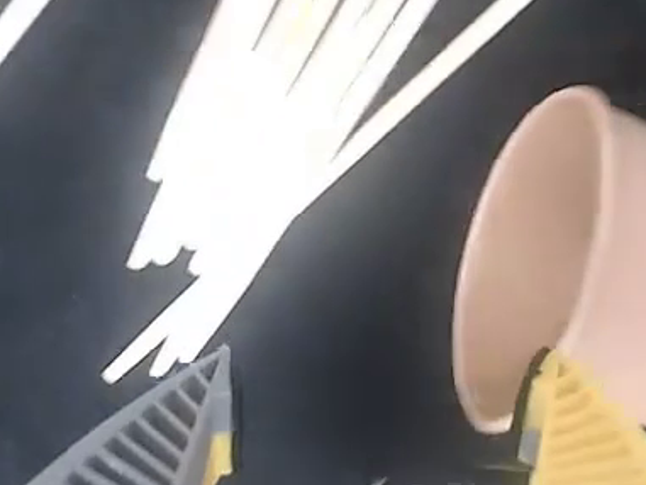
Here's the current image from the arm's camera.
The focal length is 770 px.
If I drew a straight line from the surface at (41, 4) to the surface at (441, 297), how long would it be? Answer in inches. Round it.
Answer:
5 inches
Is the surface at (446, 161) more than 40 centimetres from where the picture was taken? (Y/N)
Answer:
N
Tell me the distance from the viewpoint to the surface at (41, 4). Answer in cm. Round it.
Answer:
20 centimetres
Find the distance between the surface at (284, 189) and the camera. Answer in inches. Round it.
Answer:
8 inches
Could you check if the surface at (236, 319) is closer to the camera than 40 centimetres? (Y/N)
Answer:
Y
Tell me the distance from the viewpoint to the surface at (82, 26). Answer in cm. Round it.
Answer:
20 centimetres
